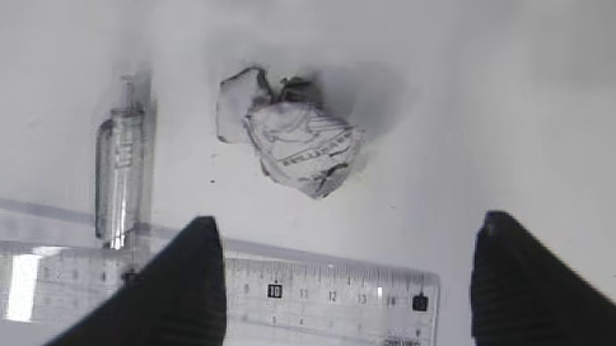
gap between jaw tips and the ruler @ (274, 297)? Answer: 4.4 inches
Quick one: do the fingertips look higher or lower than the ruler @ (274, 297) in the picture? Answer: higher
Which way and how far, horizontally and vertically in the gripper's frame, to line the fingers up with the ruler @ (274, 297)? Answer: left 0.9 inches; down 3.2 inches
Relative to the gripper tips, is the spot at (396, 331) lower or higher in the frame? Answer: lower
